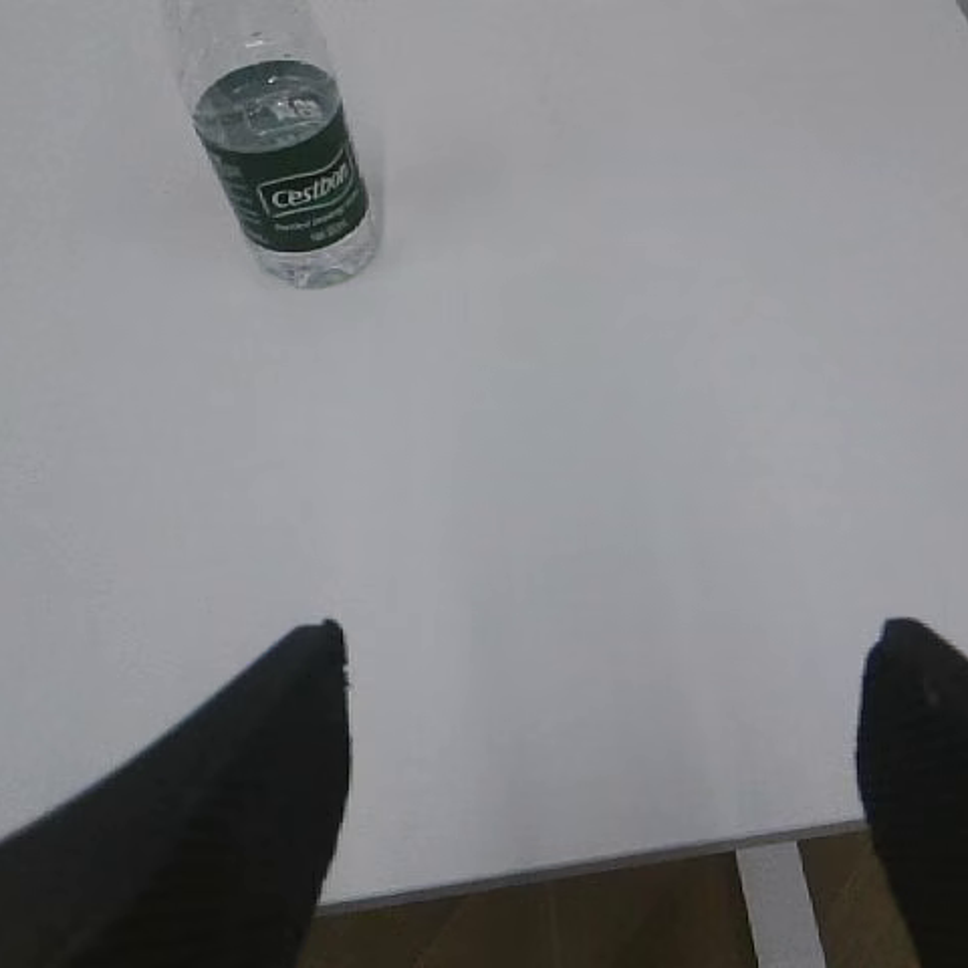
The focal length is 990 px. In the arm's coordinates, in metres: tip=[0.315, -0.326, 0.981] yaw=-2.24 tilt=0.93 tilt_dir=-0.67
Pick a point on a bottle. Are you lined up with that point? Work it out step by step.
Bottle: at (285, 162)
Going straight down, the gripper lands at: (578, 866)
Offset right in the picture: about -0.116 m
Offset up in the picture: about 0.251 m
Picture right, in the arm's axes = (cos(yaw), sin(yaw)) = (cos(-2.24), sin(-2.24)) = (-0.620, -0.784)
Picture up, in the arm's axes = (-sin(yaw), cos(yaw)) = (0.784, -0.620)
Move = offset right * picture right + offset up * picture up = -0.116 * (-0.620, -0.784) + 0.251 * (0.784, -0.620) = (0.269, -0.065) m
Goal = tip + move = (0.315, -0.326) + (0.269, -0.065) = (0.584, -0.391) m
Length of the move = sqrt(0.269^2 + (-0.065)^2) = 0.277 m
Lined up (within 0.02 m)? 0.277 >= 0.02, so no
